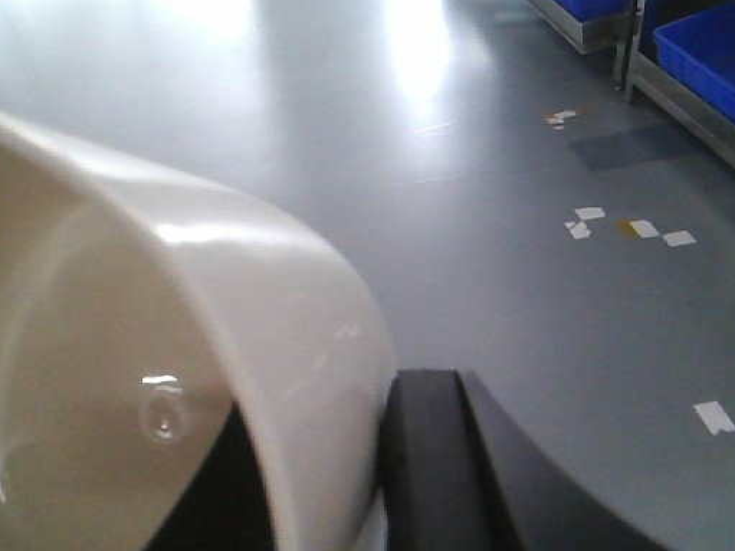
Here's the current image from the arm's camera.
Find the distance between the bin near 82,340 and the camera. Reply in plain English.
The estimated depth of the bin near 82,340 from the camera is 16.5 centimeters.
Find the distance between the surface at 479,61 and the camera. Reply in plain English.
The estimated depth of the surface at 479,61 from the camera is 267.5 centimeters.
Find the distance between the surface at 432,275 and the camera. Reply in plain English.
The estimated depth of the surface at 432,275 from the camera is 172.0 centimeters.
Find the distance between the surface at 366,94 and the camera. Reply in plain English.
The estimated depth of the surface at 366,94 from the camera is 257.0 centimeters.
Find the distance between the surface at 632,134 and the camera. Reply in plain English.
The estimated depth of the surface at 632,134 from the camera is 211.6 centimeters.
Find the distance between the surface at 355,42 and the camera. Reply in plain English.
The estimated depth of the surface at 355,42 from the camera is 296.1 centimeters.
